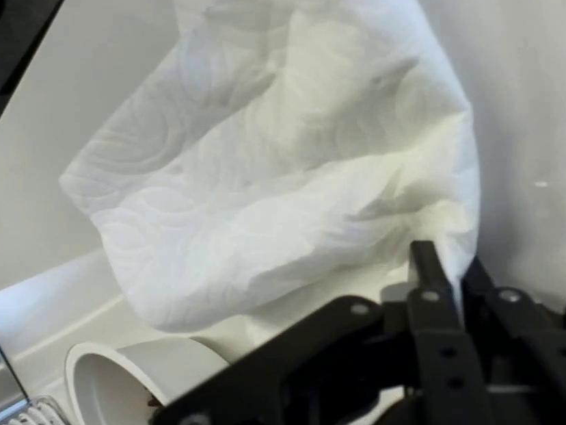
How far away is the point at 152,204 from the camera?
203 mm

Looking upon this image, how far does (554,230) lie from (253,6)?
10.9 centimetres

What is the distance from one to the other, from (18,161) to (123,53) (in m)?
0.186

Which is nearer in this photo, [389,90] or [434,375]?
[434,375]

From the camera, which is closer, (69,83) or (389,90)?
(389,90)

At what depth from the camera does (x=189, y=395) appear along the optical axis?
3.71 inches

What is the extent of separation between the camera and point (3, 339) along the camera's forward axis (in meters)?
0.624

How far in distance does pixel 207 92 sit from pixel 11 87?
36.3cm

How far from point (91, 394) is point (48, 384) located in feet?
0.912

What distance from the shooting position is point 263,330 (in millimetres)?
246

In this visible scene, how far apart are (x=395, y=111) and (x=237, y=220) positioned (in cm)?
7.3

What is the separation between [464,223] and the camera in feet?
0.447

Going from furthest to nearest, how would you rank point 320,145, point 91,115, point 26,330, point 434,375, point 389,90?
1. point 26,330
2. point 91,115
3. point 320,145
4. point 389,90
5. point 434,375

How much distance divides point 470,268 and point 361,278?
5.1 cm

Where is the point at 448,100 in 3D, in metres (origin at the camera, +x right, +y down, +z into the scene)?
(0.044, -0.030, 0.130)

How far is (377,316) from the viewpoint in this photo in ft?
0.395

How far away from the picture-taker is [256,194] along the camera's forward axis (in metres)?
0.179

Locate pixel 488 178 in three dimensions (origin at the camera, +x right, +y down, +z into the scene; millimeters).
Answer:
(64, -10, 149)

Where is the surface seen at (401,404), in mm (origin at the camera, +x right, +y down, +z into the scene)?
(22, 36, 91)

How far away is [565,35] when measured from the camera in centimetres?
12.2

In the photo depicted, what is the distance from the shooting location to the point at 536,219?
143 millimetres

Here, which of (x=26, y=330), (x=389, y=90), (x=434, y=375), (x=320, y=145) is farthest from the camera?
(x=26, y=330)

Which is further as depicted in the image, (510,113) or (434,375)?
(510,113)
